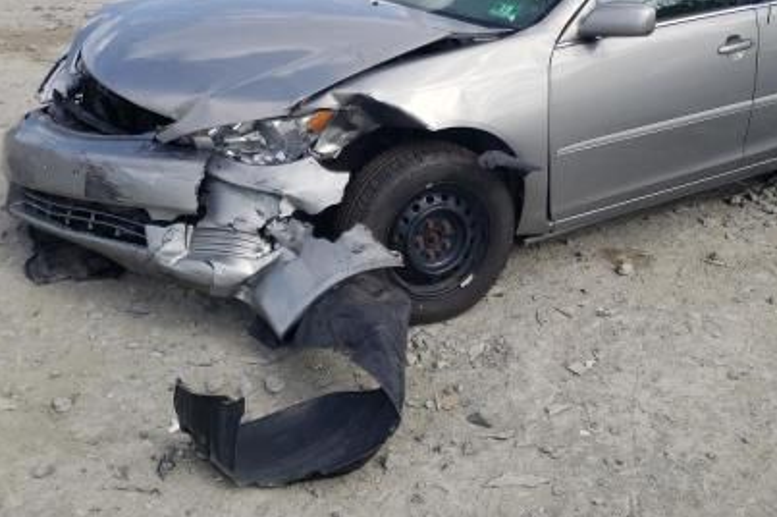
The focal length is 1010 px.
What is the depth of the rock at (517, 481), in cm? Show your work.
Edges: (488, 480), (548, 480)
Physical span ~ 17.3 cm
Span in pixels = 548 - 488 = 60 px
Distance = focal length * physical span / span in pixels = 1010 * 17.3 / 60 = 291.2 cm
